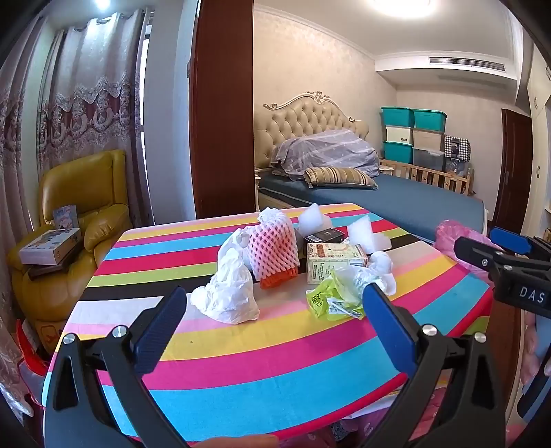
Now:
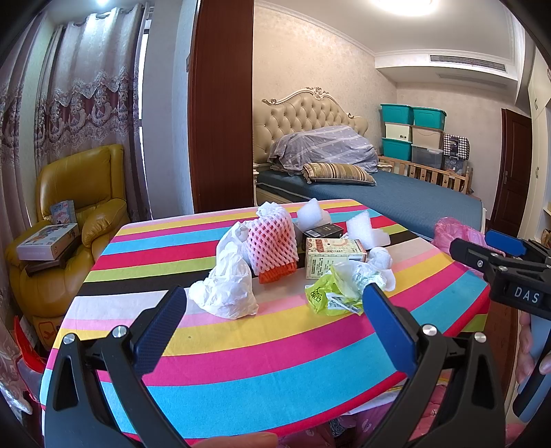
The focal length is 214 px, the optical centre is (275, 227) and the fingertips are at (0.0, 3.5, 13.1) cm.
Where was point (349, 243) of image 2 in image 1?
[349, 247]
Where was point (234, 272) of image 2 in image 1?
[235, 278]
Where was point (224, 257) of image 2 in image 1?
[225, 263]
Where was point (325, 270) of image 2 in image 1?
[326, 274]
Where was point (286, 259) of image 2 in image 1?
[287, 265]
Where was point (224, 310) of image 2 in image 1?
[226, 315]
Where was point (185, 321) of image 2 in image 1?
[187, 326]
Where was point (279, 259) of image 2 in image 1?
[280, 264]
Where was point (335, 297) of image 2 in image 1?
[335, 302]
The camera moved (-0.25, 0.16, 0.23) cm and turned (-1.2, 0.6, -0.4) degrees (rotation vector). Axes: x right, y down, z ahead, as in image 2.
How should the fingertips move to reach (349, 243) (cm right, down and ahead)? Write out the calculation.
Match in image 1: (349, 247)
Lens distortion: small
Without the rotation = (349, 247) rotated by (1.2, -0.6, 0.4) degrees = (346, 243)
Disparity in x = 346 - 349 = -3 px, too small to triangulate
Depth by eye ≈ 35.0 cm
Right of the camera ≈ 12.6 cm
Down from the camera ≈ 2.7 cm
Offset = (right, down, depth) - fingertips = (12.6, 2.7, 35.0) - (0.0, 3.5, 13.1) = (12.6, -0.8, 21.9) cm
Between the fingers? no
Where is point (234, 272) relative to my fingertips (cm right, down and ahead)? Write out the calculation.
Match in image 1: (235, 278)
Lens distortion: small
Without the rotation = (235, 278) rotated by (1.2, -0.6, 0.4) degrees = (233, 273)
Disparity in x = 233 - 234 = -1 px, too small to triangulate
Depth by eye ≈ 24.0 cm
Right of the camera ≈ -4.7 cm
Down from the camera ≈ 5.2 cm
Offset = (right, down, depth) - fingertips = (-4.7, 5.2, 24.0) - (0.0, 3.5, 13.1) = (-4.7, 1.7, 10.9) cm
Between the fingers? no
